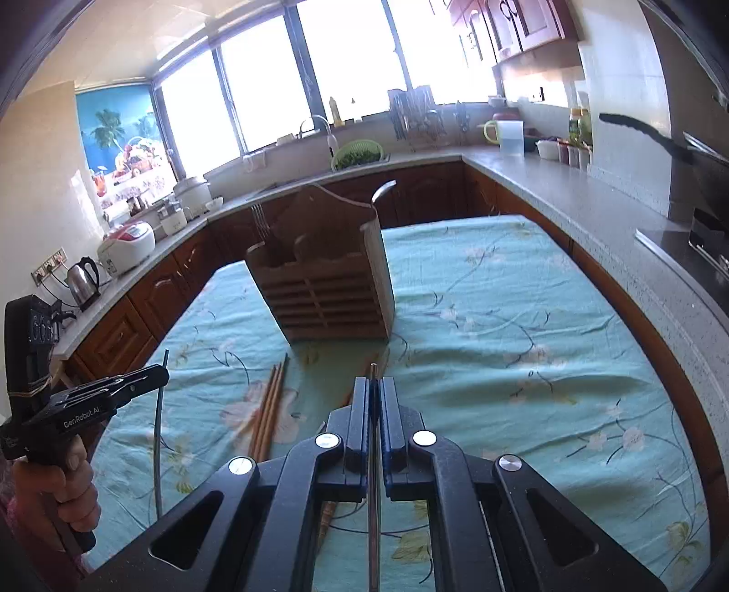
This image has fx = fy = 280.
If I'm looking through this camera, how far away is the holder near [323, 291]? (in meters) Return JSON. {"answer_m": 0.302}
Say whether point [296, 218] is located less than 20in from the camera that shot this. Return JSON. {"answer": true}
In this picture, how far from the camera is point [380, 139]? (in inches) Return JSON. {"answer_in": 58.9}
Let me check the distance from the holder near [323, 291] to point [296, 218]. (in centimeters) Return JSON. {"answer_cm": 9.9}
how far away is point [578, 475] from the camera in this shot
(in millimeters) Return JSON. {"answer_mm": 147}
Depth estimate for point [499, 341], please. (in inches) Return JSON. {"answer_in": 11.2}
